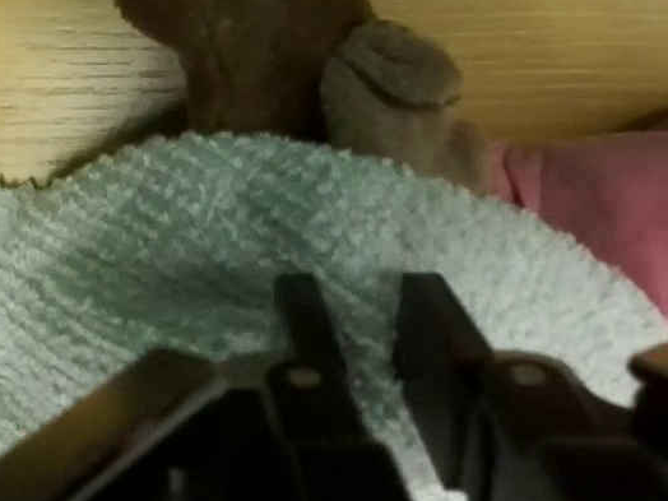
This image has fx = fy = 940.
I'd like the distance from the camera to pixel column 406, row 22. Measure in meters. Roughly 0.25 m.
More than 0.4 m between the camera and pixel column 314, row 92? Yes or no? No.
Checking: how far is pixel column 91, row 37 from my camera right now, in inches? 9 in, roughly.
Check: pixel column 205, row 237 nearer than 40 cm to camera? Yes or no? Yes.
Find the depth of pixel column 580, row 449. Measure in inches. Somewhere near 4 in.
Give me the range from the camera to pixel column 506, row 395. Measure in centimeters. The camera is 12 cm from pixel column 506, row 395.
